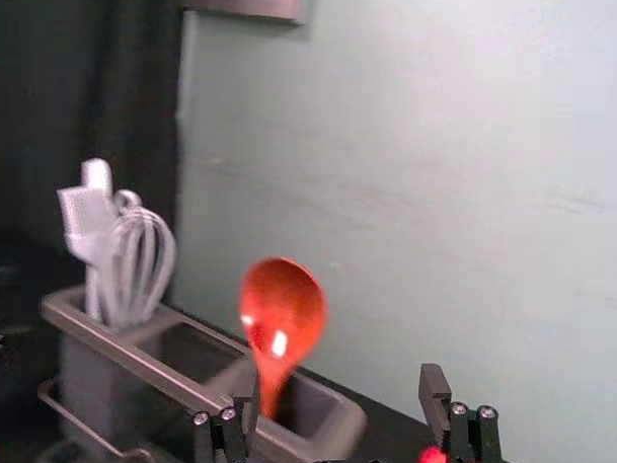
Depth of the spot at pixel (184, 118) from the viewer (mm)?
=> approx. 904mm
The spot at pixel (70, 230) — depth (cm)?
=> approx. 26.5cm
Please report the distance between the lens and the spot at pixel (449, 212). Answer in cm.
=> approx. 71.4cm
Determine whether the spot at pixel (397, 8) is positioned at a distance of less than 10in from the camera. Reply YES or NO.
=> NO
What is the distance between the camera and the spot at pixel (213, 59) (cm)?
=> approx. 85.0cm
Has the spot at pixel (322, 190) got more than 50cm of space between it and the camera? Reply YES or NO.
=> YES
